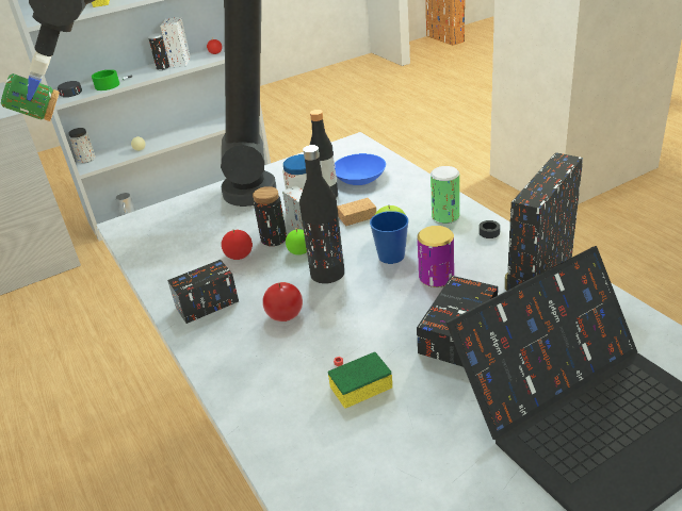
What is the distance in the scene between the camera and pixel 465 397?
46.58 inches

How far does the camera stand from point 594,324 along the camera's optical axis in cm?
118.5

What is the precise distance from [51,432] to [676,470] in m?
1.69

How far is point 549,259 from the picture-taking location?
1247mm

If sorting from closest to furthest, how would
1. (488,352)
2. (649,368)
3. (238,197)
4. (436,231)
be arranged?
(488,352)
(649,368)
(436,231)
(238,197)

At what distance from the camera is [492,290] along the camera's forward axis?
4.296 ft

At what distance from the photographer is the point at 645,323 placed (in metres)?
1.29

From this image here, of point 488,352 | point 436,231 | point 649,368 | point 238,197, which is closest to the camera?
point 488,352

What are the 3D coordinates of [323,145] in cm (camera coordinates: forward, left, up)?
(169.0, 4.3, 26.9)

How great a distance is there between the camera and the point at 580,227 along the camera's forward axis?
2.62 meters

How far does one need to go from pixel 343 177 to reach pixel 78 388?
1087 mm

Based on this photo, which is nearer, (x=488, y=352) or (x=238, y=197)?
(x=488, y=352)

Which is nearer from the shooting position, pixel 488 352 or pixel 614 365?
pixel 488 352

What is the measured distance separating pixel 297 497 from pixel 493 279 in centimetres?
63.2

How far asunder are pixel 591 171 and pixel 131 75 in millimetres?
1837

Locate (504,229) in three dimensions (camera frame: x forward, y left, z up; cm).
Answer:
(158.8, -37.4, 6.0)

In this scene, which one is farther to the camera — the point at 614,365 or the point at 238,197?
the point at 238,197

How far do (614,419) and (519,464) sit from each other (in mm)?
176

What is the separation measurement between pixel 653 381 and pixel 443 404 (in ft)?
1.15

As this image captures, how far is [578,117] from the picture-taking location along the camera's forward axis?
2510 mm

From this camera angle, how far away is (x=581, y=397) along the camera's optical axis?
1.14 m

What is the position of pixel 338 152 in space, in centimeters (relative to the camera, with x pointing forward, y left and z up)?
(199.1, 0.8, 29.5)

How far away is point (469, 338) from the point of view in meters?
1.09
